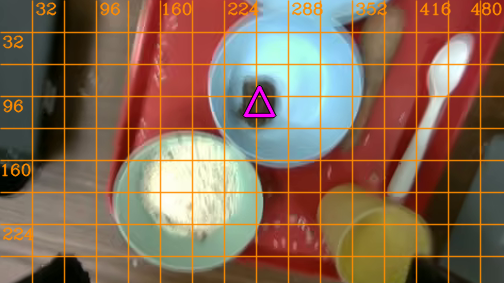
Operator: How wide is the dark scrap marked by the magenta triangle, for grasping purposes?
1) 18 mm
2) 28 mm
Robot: 2
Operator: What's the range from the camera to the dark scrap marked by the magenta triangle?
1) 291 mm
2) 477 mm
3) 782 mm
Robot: 1
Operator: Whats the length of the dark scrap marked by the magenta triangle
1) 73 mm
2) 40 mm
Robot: 2
